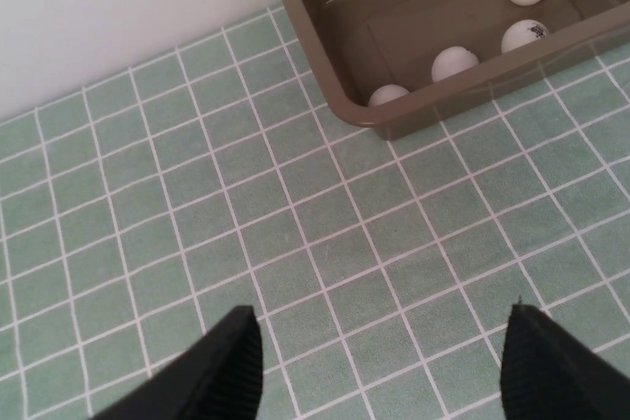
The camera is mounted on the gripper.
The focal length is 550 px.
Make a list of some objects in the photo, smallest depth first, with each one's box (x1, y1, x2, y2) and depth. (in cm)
1. white ball: [431, 46, 480, 83], 44.1 cm
2. white ball: [368, 84, 409, 107], 44.3 cm
3. white ball: [501, 20, 549, 54], 44.9 cm

